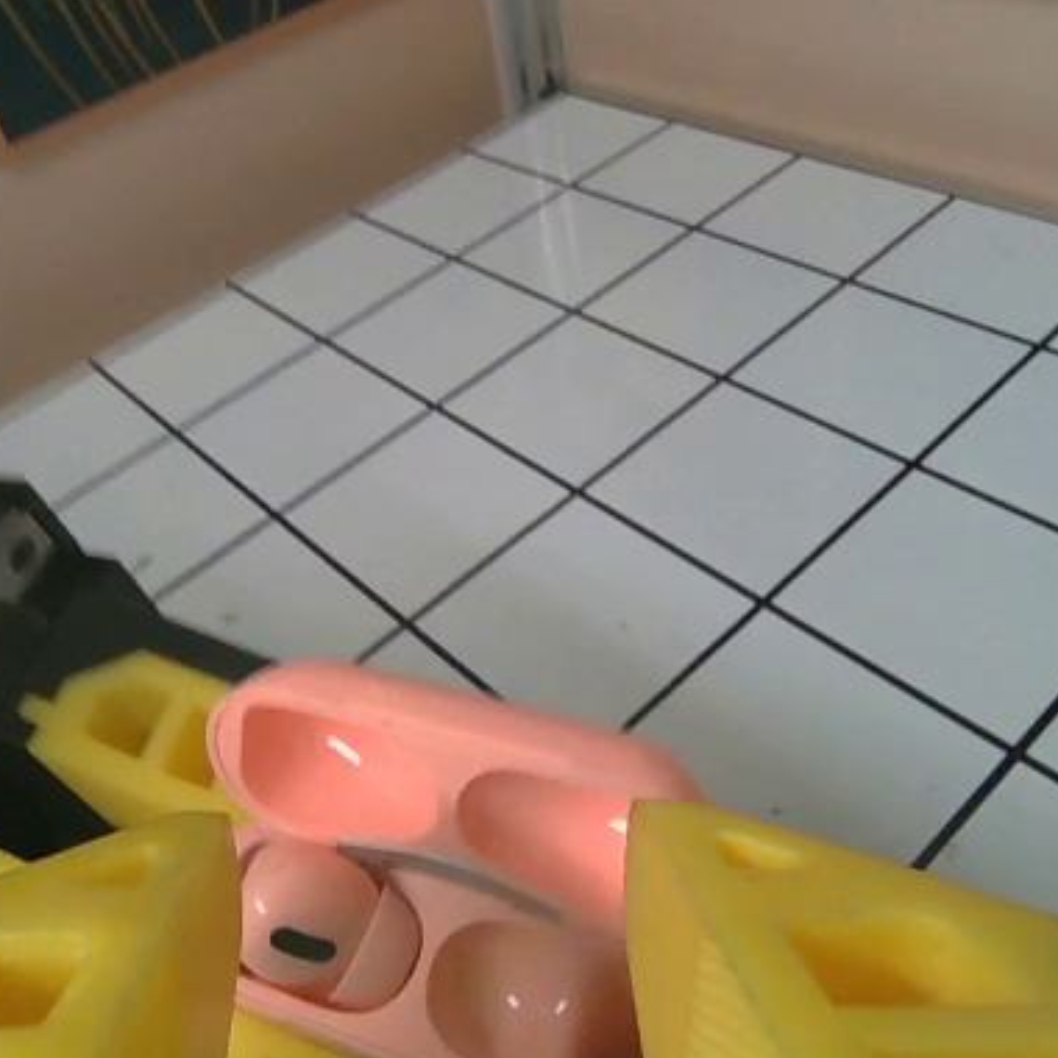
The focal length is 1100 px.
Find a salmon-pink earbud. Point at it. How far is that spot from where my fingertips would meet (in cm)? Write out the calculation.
Where the fingertips would meet: at (427, 862), depth ≈ 9.3 cm
Salmon-pink earbud: at (332, 934), depth ≈ 11.6 cm
Ahead = object depth - fingertip depth = 11.6 - 9.3 = 2.3 cm
Right of the fingertips ≈ -0.9 cm
Down from the fingertips ≈ 1.6 cm
Straight-line distance = √(ahead² + right² + down²) = √(2.3² + (-0.9)² + 1.6²) = 2.9 cm
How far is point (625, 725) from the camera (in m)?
0.40
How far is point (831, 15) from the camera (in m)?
0.66
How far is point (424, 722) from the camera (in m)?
0.12
